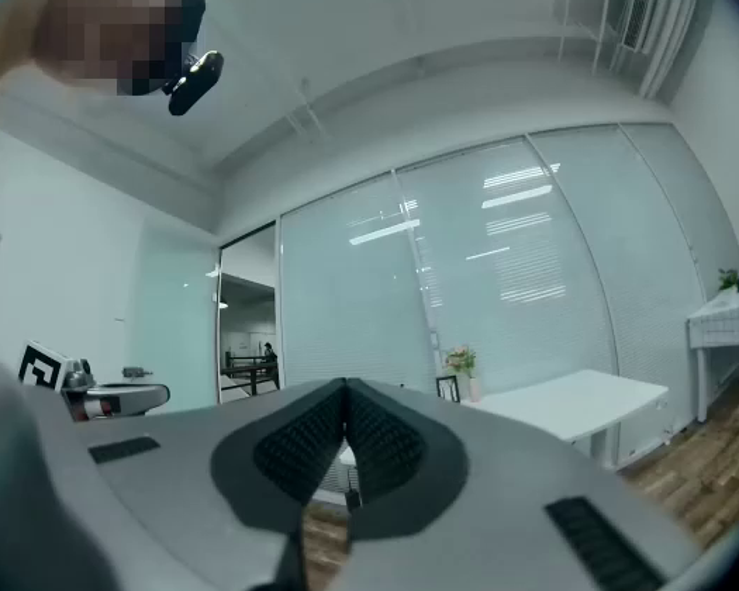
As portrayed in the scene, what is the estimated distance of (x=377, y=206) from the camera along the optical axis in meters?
1.416

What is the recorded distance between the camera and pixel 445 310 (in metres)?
1.183

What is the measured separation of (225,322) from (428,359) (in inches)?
138.08

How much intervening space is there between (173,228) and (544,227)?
9.778 ft

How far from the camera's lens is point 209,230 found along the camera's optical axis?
6.581ft

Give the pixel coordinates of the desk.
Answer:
(573, 397)

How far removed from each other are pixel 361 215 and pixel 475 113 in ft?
4.178

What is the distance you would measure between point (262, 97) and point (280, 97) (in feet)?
0.620

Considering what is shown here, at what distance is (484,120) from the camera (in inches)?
48.12

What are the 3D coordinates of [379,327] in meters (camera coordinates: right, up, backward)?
(0.061, -0.193, -1.290)

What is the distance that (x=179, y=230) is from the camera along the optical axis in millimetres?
1550

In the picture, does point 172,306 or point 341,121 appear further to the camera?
point 341,121

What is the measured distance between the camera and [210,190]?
6.599 feet

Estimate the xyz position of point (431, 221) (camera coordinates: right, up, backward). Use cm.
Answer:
(40.1, 46.4, -128.3)

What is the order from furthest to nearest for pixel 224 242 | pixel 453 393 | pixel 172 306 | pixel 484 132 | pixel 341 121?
pixel 224 242 → pixel 341 121 → pixel 172 306 → pixel 484 132 → pixel 453 393

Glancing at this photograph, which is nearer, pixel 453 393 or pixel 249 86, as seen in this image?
pixel 453 393

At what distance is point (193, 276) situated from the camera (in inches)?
64.90

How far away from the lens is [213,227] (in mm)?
2011

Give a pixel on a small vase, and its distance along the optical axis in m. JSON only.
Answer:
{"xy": [472, 389], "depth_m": 0.998}
